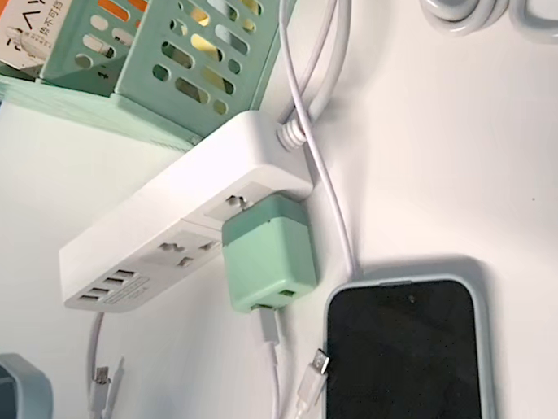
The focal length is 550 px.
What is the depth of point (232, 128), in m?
0.266
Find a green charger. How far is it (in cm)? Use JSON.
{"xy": [269, 252], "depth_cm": 25.8}
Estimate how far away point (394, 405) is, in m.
0.223
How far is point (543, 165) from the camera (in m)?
0.229
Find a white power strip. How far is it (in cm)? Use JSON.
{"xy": [155, 238], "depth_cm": 28.5}
